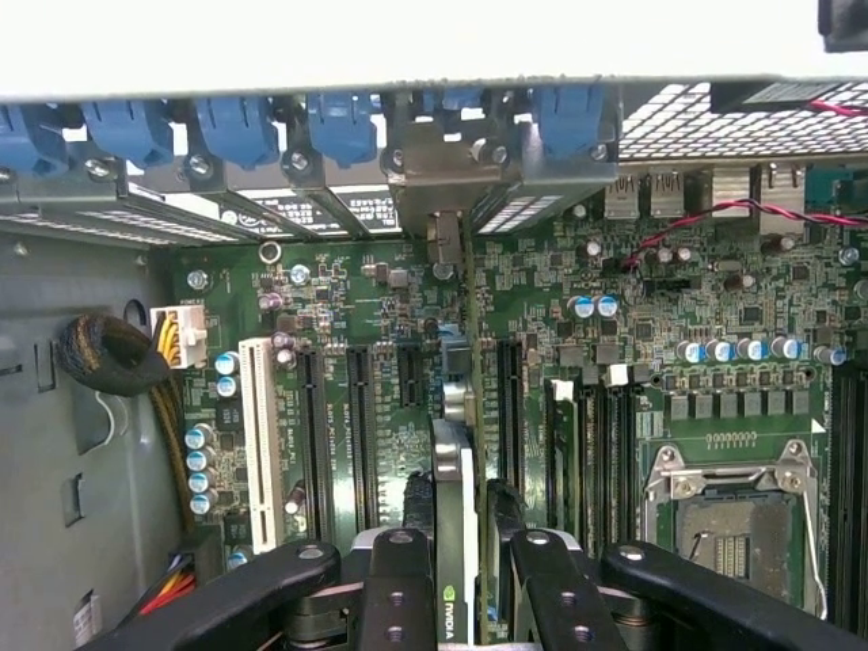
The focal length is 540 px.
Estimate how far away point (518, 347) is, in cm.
22.0
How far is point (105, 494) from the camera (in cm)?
17.9
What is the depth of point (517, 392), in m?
0.221
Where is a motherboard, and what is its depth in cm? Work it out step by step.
Pixel: (646, 399)
Edge pixels: (207, 348), (832, 400)
Size in the image = √((832 − 207)² + (400 − 348)²) = 627 px
True size ≈ 26.5 cm
Distance from the camera = focal length × true size / size in the image = 540 × 26.5 / 627 = 22.8 cm
